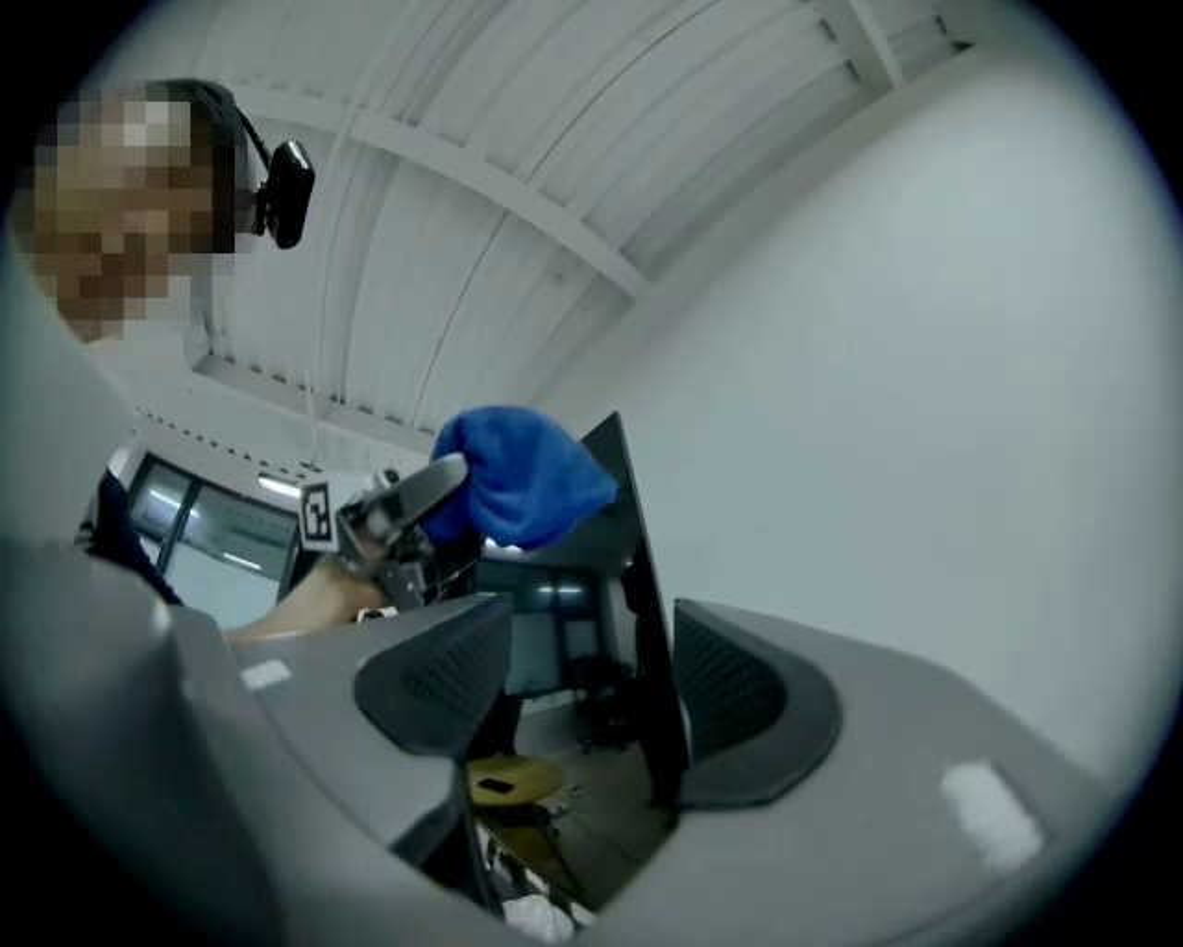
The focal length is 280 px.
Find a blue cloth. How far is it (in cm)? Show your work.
Position in the image: (536, 481)
Opposite edges: (517, 544), (530, 411)
Apparent size = sqrt((530 - 517)^2 + (544 - 411)^2) = 134 px
Actual size ≈ 11.0 cm
Distance from the camera = focal length * actual size / apparent size = 280 * 11.0 / 134 = 23.0 cm
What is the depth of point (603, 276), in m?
1.224
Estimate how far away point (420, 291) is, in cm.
114.3
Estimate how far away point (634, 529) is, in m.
0.295
